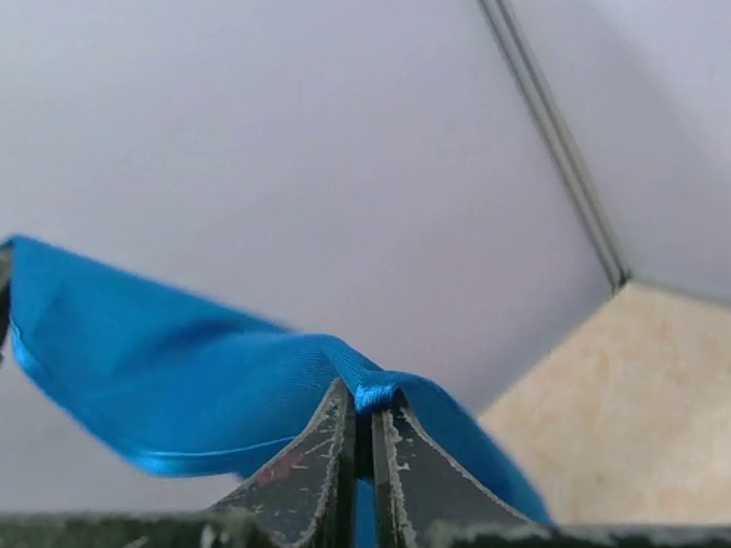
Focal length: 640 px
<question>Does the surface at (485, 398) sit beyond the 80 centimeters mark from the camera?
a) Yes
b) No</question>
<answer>a</answer>
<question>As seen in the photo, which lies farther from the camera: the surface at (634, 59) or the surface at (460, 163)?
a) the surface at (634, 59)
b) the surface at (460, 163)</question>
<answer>b</answer>
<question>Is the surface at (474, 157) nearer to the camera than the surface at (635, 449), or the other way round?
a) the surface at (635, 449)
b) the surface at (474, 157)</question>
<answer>a</answer>
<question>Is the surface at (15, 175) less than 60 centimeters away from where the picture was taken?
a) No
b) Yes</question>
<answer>a</answer>
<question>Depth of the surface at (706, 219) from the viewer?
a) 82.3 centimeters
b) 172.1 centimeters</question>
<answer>a</answer>
